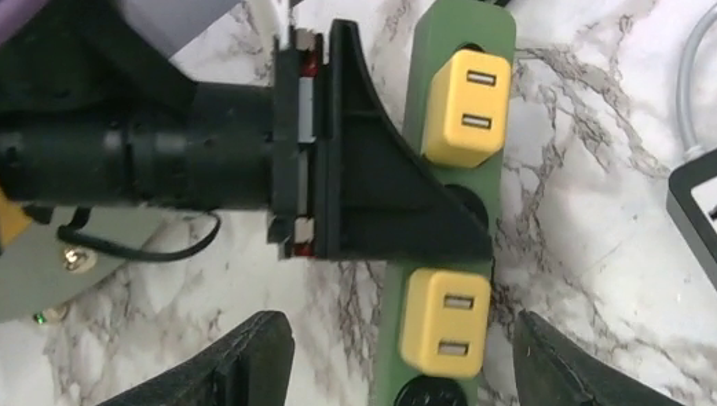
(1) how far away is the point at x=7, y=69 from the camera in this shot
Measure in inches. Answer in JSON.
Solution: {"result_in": 8.2}
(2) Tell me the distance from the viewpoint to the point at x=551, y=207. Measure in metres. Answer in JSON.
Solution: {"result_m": 0.342}
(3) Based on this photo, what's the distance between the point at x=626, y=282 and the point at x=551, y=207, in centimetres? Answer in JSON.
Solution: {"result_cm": 6.2}
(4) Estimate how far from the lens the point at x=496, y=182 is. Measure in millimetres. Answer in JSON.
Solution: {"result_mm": 287}
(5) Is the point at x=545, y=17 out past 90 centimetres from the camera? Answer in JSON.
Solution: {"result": false}
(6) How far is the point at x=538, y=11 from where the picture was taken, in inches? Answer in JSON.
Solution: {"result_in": 15.7}
